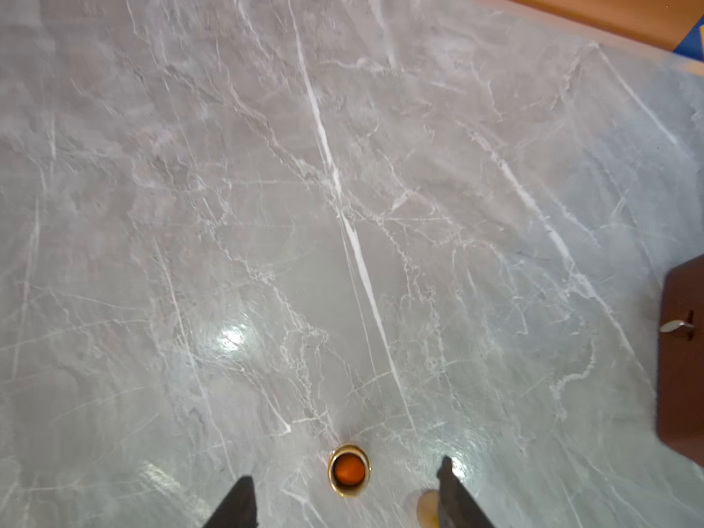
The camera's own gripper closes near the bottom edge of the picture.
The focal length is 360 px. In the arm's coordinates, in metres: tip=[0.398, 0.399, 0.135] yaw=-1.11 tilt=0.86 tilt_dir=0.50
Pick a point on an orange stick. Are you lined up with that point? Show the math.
Orange stick: pixel (349, 469)
Spot straight below the gripper: (356, 481)
Error right in the image ≈ -0.003 m
Error up in the image ≈ 0.004 m
Image right, in the arm's axes = (cos(yaw), sin(yaw)) = (cos(-1.11), sin(-1.11)) = (0.445, -0.896)
Image up, in the arm's axes = (-sin(yaw), cos(yaw)) = (0.896, 0.445)
Move = error right * image right + error up * image up = -0.003 * (0.445, -0.896) + 0.004 * (0.896, 0.445) = (0.002, 0.004) m
Target = tip + move = (0.398, 0.399) + (0.002, 0.004) = (0.400, 0.403) m
Distance to move = sqrt(0.002^2 + 0.004^2) = 0.004 m
Lined up (within 0.02 m)? 0.004 < 0.02, so yes
